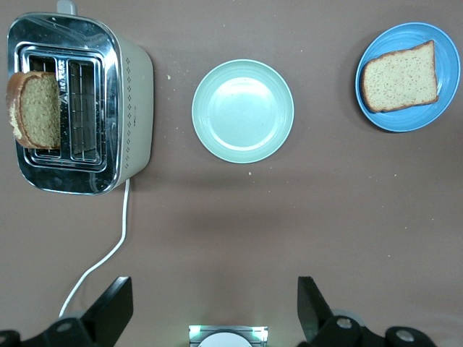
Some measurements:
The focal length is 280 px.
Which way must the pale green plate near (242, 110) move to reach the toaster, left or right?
left

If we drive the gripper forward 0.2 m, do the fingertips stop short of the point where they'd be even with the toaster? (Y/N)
Y.

